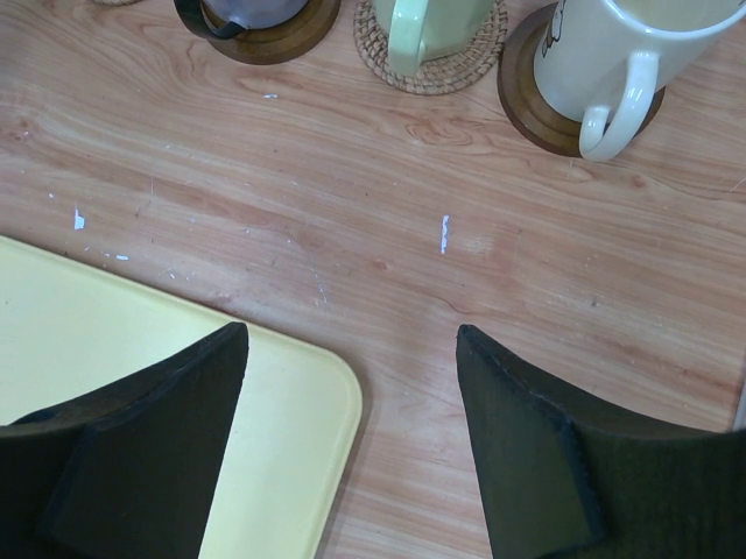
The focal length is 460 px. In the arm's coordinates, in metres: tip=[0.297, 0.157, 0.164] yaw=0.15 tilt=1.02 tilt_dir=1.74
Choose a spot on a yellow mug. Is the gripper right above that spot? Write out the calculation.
Yellow mug: at (441, 35)
Spot straight below the gripper: (364, 340)
Offset right in the picture: about 0.046 m
Offset up in the picture: about 0.177 m
Picture right, in the arm's axes = (cos(yaw), sin(yaw)) = (cos(0.15), sin(0.15)) = (0.989, 0.149)
Picture up, in the arm's axes = (-sin(yaw), cos(yaw)) = (-0.149, 0.989)
Move = offset right * picture right + offset up * picture up = 0.046 * (0.989, 0.149) + 0.177 * (-0.149, 0.989) = (0.019, 0.182) m
New position = tip + move = (0.297, 0.157) + (0.019, 0.182) = (0.316, 0.339) m
Distance to move = sqrt(0.019^2 + 0.182^2) = 0.183 m
Lined up (within 0.02 m)? 0.183 >= 0.02, so no
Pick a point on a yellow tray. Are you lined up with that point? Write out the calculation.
Yellow tray: at (82, 326)
Spot straight below the gripper: (364, 340)
Offset right in the picture: about -0.190 m
Offset up in the picture: about 0.008 m
Picture right, in the arm's axes = (cos(yaw), sin(yaw)) = (cos(0.15), sin(0.15)) = (0.989, 0.149)
Picture up, in the arm's axes = (-sin(yaw), cos(yaw)) = (-0.149, 0.989)
Move = offset right * picture right + offset up * picture up = -0.190 * (0.989, 0.149) + 0.008 * (-0.149, 0.989) = (-0.189, -0.020) m
New position = tip + move = (0.297, 0.157) + (-0.189, -0.020) = (0.108, 0.137) m
Distance to move = sqrt((-0.189)^2 + (-0.020)^2) = 0.190 m
Lined up (within 0.02 m)? 0.190 >= 0.02, so no
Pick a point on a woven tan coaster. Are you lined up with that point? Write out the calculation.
Woven tan coaster: at (447, 75)
Spot straight below the gripper: (364, 340)
Offset right in the picture: about 0.056 m
Offset up in the picture: about 0.181 m
Picture right, in the arm's axes = (cos(yaw), sin(yaw)) = (cos(0.15), sin(0.15)) = (0.989, 0.149)
Picture up, in the arm's axes = (-sin(yaw), cos(yaw)) = (-0.149, 0.989)
Move = offset right * picture right + offset up * picture up = 0.056 * (0.989, 0.149) + 0.181 * (-0.149, 0.989) = (0.028, 0.187) m
New position = tip + move = (0.297, 0.157) + (0.028, 0.187) = (0.325, 0.344) m
Distance to move = sqrt(0.028^2 + 0.187^2) = 0.189 m
Lined up (within 0.02 m)? 0.189 >= 0.02, so no
